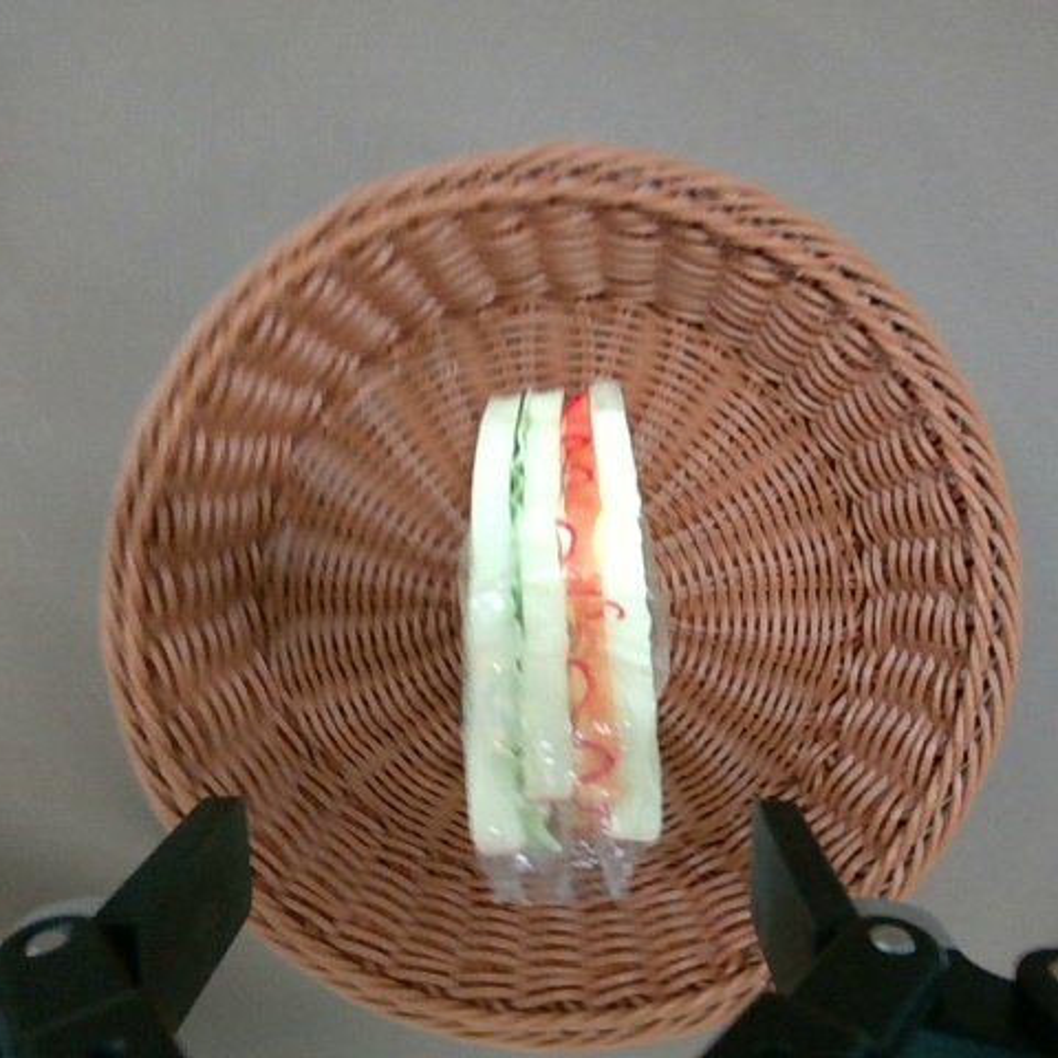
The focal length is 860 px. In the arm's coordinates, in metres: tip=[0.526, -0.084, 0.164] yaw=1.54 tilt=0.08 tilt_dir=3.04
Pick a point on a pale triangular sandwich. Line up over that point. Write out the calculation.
Pale triangular sandwich: pixel (565, 649)
Where the gripper would land: (518, 737)
Error right in the picture ≈ 0.011 m
Error up in the picture ≈ 0.019 m
Picture right, in the arm's axes = (cos(yaw), sin(yaw)) = (cos(1.54), sin(1.54)) = (0.031, 1.000)
Picture up, in the arm's axes = (-sin(yaw), cos(yaw)) = (-1.000, 0.031)
Move = error right × picture right + error up × picture up = 0.011 × (0.031, 1.000) + 0.019 × (-1.000, 0.031) = (-0.019, 0.012) m
Target = tip + move = (0.526, -0.084) + (-0.019, 0.012) = (0.507, -0.072) m
Length of the move = √((-0.019)² + 0.012²) = 0.022 m
Lined up before moving (within 0.02 m)? 0.022 ≥ 0.02, so no
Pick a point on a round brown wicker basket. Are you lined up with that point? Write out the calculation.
Round brown wicker basket: pixel (254, 439)
Where the gripper would land: (518, 737)
Error right in the picture ≈ -0.092 m
Error up in the picture ≈ 0.077 m
Picture right, in the arm's axes = (cos(yaw), sin(yaw)) = (cos(1.54), sin(1.54)) = (0.031, 1.000)
Picture up, in the arm's axes = (-sin(yaw), cos(yaw)) = (-1.000, 0.031)
Move = error right × picture right + error up × picture up = -0.092 × (0.031, 1.000) + 0.077 × (-1.000, 0.031) = (-0.080, -0.090) m
Target = tip + move = (0.526, -0.084) + (-0.080, -0.090) = (0.446, -0.174) m
Length of the move = √((-0.080)² + (-0.090)²) = 0.120 m
Lined up (within 0.02 m)? 0.120 ≥ 0.02, so no
